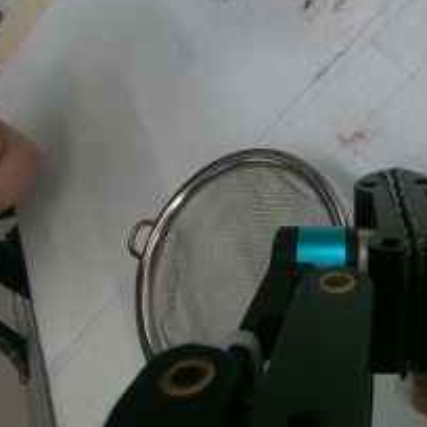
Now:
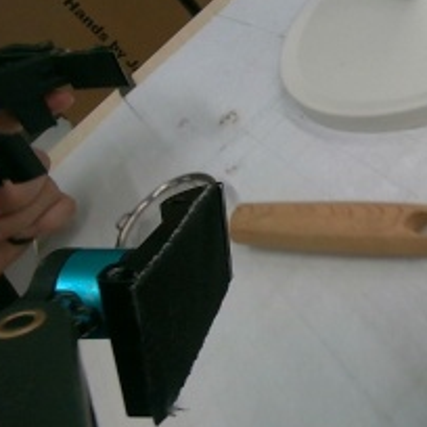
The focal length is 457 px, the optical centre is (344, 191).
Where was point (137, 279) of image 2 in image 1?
on the gripper
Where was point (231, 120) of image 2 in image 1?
[329, 1]
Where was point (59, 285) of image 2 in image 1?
on the gripper
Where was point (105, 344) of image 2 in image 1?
out of view
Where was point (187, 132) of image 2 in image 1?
[232, 16]
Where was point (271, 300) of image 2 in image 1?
out of view
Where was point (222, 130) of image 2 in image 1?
[312, 26]
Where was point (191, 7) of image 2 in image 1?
out of view
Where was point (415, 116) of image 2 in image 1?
out of view
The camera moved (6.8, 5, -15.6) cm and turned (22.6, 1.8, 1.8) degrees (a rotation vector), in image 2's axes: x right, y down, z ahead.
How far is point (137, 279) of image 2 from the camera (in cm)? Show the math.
Match in image 1: it moves with the camera, so can't triangulate
Depth by eye ≈ 6.4 cm
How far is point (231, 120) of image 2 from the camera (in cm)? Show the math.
Match in image 1: (329, 1)
Lens distortion: small
With the camera's turn undone = (329, 1) rotated by (-22.6, -1.8, -1.8) degrees = (313, 192)
Shift in x = 313 − 231 = 82 px
Pixels from centre = 313 − 344 = -31 px
Depth = (focal length × move right − pixels from centre × move ahead) / shift = (457 × 6.8 − (-31) × (-15.6)) / 82 = (3107.6 − 483.6) / 82 = 2624 / 82 = 32.0 cm
